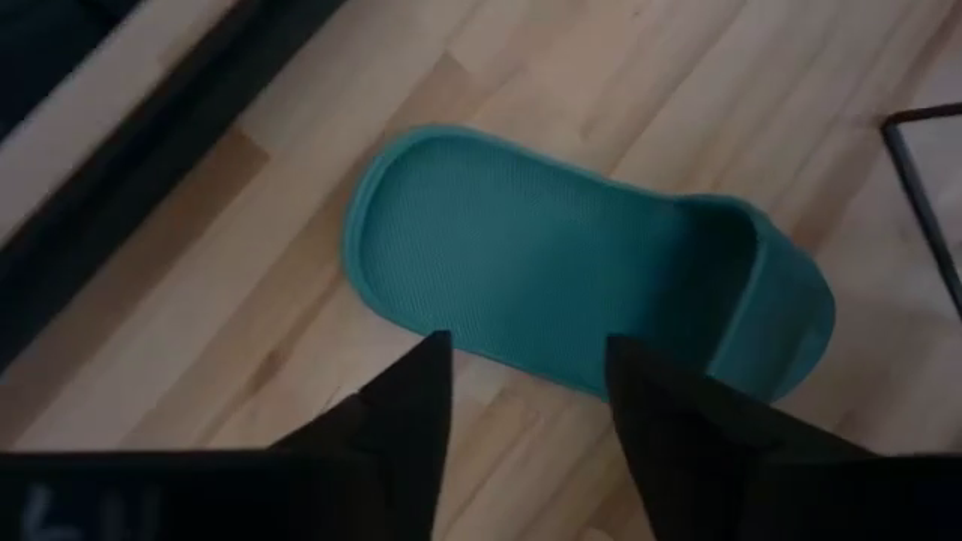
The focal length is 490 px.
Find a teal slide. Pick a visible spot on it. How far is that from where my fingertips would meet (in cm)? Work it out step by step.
Where the fingertips would meet: at (529, 360), depth ≈ 11.0 cm
Teal slide: at (519, 253), depth ≈ 19.8 cm
Ahead = object depth - fingertip depth = 19.8 - 11.0 = 8.8 cm
Right of the fingertips ≈ 0.4 cm
Down from the fingertips ≈ -2.8 cm
Total distance = sqrt(ahead^2 + right^2 + down^2) = sqrt(8.8^2 + 0.4^2 + (-2.8)^2) = 9.2 cm
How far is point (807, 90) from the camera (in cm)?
27.2
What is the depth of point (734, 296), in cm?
19.8
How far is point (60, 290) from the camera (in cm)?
15.5
